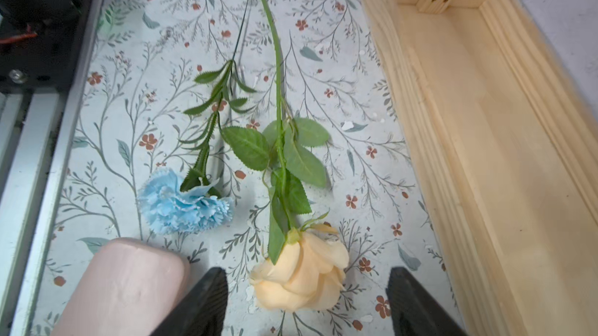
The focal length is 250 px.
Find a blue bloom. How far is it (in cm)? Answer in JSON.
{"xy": [182, 206], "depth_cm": 18.2}
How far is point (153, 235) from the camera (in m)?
0.219
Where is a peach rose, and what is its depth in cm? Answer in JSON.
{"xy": [301, 281], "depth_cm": 17.7}
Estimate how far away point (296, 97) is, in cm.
30.3
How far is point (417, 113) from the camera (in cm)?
28.2
